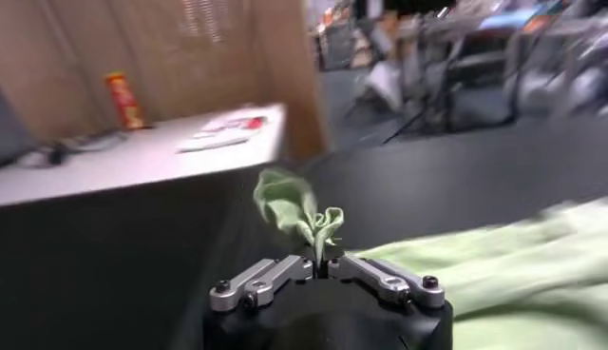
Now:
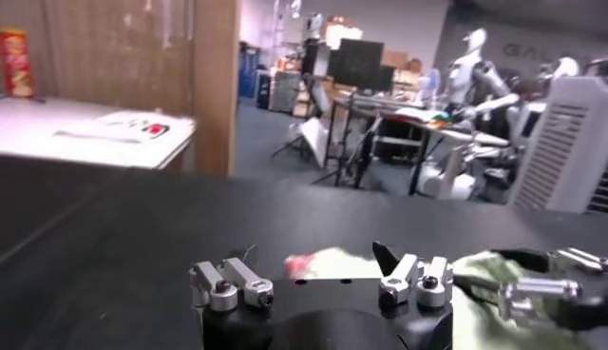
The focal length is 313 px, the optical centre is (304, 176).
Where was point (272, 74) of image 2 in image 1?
[321, 32]
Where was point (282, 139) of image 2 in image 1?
[351, 96]
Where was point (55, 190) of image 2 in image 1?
[210, 203]
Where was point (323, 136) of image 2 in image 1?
[394, 79]
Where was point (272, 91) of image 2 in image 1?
[325, 50]
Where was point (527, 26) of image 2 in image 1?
out of view
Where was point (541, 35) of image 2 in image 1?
out of view
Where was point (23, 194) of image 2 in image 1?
[189, 213]
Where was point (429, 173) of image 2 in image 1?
[532, 85]
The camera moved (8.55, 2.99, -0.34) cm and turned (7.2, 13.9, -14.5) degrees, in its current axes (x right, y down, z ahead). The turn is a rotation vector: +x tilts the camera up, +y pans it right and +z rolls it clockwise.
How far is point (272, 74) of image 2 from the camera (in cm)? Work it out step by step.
In image 1: (321, 32)
Lens distortion: small
Corrected for the turn = (321, 32) rotated by (-7.2, -13.9, 14.5) degrees = (276, 76)
Shift in x = 276 - 272 = 4 px, too small to triangulate
Estimated depth ≈ 656.7 cm
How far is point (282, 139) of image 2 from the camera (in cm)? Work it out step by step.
In image 1: (351, 96)
Lens distortion: small
Corrected for the turn = (351, 96) rotated by (-7.2, -13.9, 14.5) degrees = (288, 142)
Shift in x = 288 - 282 = 6 px, too small to triangulate
Estimated depth ≈ 439.5 cm
